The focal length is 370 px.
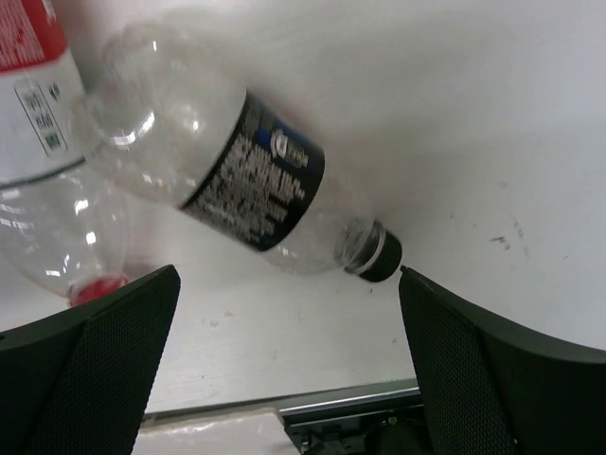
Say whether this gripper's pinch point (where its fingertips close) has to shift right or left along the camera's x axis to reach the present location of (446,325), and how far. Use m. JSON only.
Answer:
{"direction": "right", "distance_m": 0.045}

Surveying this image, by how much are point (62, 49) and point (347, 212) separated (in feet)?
0.42

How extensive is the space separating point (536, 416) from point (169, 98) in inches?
5.04

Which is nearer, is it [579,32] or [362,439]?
[579,32]

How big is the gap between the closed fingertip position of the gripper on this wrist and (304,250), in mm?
14

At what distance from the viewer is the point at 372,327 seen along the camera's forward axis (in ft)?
0.87

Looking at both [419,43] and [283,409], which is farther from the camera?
[283,409]

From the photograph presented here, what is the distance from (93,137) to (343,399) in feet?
0.94

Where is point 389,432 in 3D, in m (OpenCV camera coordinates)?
(0.072, 0.166, 0.307)

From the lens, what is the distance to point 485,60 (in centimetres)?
16.2

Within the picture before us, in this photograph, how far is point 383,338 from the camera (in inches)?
10.74

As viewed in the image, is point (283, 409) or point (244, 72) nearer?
point (244, 72)

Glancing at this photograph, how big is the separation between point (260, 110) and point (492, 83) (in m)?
0.11

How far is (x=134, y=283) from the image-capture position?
0.12m

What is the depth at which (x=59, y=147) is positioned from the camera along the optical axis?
13.9cm

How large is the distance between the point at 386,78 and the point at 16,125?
0.15 m

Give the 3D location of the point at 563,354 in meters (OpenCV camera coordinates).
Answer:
(0.047, 0.022, 0.066)

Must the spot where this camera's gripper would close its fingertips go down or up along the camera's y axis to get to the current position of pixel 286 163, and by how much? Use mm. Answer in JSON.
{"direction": "up", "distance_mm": 43}

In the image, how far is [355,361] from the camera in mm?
289

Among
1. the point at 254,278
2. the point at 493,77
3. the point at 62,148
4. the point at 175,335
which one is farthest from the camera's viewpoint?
the point at 175,335

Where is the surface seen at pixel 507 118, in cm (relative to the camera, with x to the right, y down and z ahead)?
(9.8, -5.5, 17.7)

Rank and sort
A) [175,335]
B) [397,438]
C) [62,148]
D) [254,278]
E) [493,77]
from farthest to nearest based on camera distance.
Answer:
[397,438] → [175,335] → [254,278] → [493,77] → [62,148]

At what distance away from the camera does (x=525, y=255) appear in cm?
22.6

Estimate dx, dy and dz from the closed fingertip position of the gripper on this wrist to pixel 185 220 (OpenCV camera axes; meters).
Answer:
(-0.062, -0.024, 0.064)

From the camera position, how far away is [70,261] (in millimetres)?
171

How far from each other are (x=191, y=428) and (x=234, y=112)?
1.057ft

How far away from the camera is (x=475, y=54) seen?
16.1 cm
